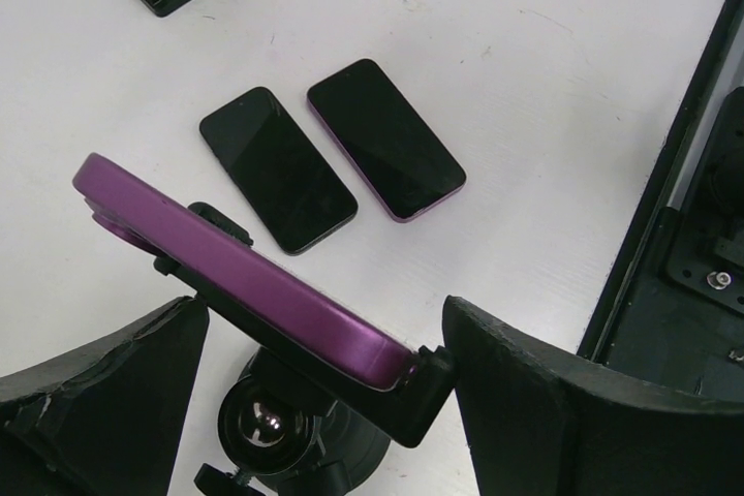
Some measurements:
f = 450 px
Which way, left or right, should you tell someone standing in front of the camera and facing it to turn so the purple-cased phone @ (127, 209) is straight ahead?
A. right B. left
A
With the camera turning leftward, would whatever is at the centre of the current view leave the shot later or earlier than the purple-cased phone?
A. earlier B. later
A
